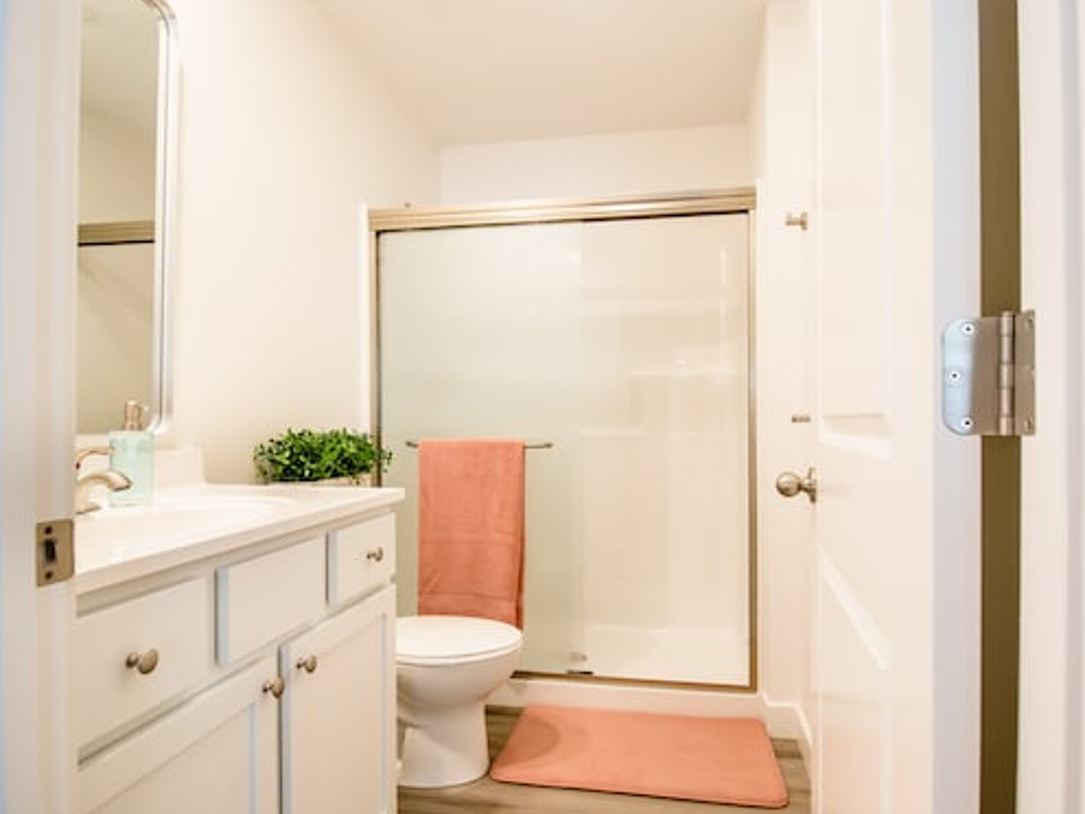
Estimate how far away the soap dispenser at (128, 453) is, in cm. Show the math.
Endpoints: (130, 400), (133, 505)
True size ~ 20.8 cm
Apparent size = sqrt((133 - 130)**2 + (505 - 400)**2) = 105 px
Focal length ~ 600 px
Depth = focal length * true size / apparent size = 600 * 20.8 / 105 = 118.9 cm
